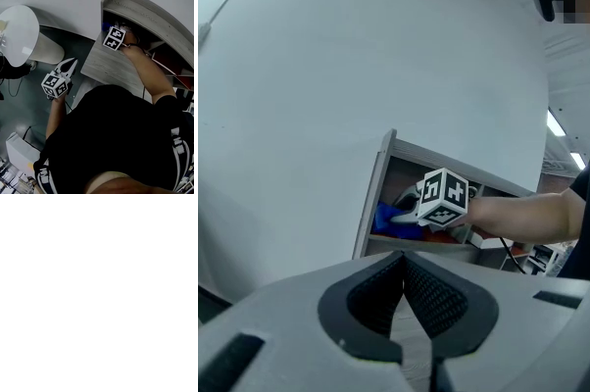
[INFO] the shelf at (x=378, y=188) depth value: 34.9 cm
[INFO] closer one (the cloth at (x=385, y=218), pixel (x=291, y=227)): The cloth at (x=385, y=218)
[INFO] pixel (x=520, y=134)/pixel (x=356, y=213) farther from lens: Pixel (x=520, y=134)
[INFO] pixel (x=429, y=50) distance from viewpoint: 38.7 cm
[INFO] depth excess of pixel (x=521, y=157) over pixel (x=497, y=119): 8.9 cm
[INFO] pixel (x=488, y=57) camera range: 43.3 cm
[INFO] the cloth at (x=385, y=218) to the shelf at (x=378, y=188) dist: 7.9 cm
